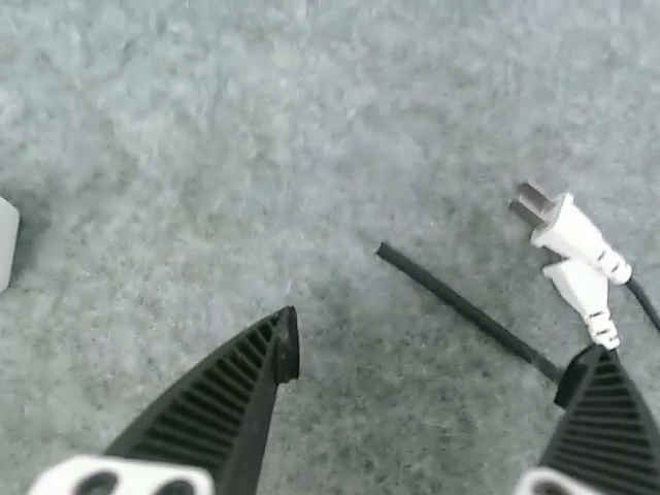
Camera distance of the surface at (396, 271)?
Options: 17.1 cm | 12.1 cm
17.1 cm
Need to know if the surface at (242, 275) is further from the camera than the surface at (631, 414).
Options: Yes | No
Yes
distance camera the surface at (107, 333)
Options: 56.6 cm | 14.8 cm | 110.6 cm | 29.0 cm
14.8 cm
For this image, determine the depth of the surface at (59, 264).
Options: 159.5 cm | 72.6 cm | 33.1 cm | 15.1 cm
15.1 cm
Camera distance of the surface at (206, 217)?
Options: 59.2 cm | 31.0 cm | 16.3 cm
16.3 cm
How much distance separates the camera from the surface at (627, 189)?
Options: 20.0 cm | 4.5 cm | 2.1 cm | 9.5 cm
20.0 cm
